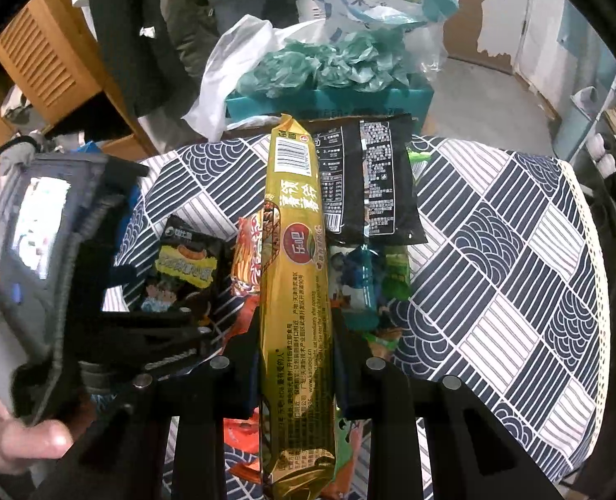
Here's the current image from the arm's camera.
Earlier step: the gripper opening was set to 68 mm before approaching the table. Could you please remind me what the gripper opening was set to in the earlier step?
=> The gripper opening was set to 68 mm.
Say whether the point at (458, 364) is located less than 10 cm from the camera that shot this. Answer yes or no.
=> no
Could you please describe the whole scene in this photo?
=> A black gripper is positioned over a table covered with a patterned cloth, with a long packet between its jaws and several colourful packets lying around it. A hand and a dark device are visible on the left, and plastic bags, hanging clothes and a slatted wooden piece can be seen towards the back.
From where the camera stands, is the white plastic bag located at (234, 75) or the long gold snack pack located at (296, 273) closer?
=> The long gold snack pack is nearer.
What's the depth of the black pack located at (366, 182) in this frame?
=> Roughly 15.6 cm.
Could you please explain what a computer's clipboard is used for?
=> A clipboard temporarily holds copied or cut data so that it can be pasted somewhere else.
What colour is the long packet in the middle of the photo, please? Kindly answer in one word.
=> Gold
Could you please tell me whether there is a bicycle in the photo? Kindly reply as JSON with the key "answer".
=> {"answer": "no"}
